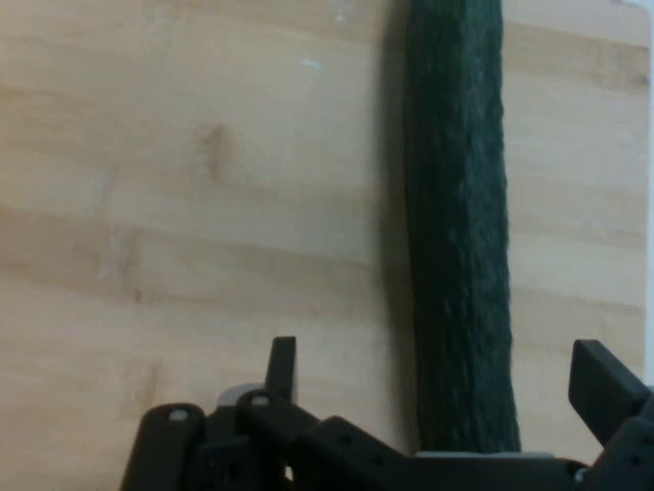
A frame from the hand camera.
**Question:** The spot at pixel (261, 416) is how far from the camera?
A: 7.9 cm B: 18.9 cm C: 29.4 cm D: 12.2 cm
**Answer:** D

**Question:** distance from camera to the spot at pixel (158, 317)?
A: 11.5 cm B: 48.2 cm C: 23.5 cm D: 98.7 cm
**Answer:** C

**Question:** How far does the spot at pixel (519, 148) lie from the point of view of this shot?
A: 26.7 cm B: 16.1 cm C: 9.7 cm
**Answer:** A

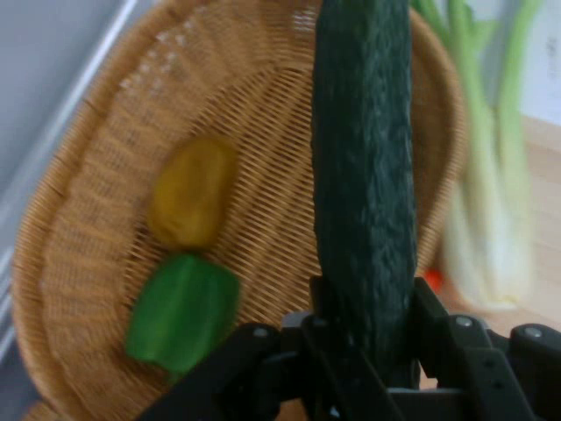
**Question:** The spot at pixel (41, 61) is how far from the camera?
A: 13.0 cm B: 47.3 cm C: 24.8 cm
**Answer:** B

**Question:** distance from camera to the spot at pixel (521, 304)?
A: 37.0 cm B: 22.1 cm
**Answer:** A

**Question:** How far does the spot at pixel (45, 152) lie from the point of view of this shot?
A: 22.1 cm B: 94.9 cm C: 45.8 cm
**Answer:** C

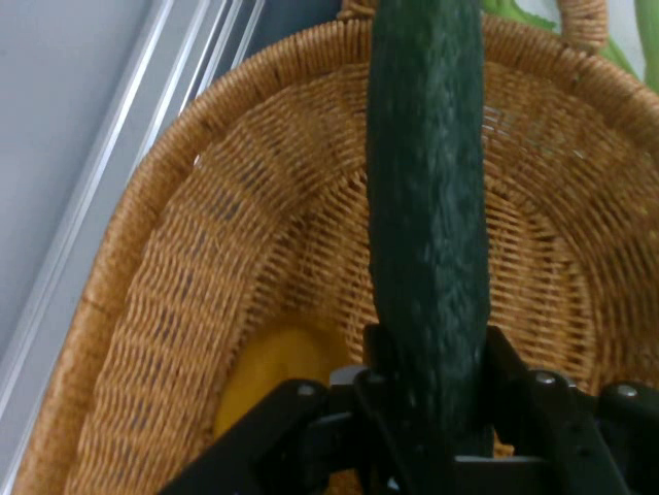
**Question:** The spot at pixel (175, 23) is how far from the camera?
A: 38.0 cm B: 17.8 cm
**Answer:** A

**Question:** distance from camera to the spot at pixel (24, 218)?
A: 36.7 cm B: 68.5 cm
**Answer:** A

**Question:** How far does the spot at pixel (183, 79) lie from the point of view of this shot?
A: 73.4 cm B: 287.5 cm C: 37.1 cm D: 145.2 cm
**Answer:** C

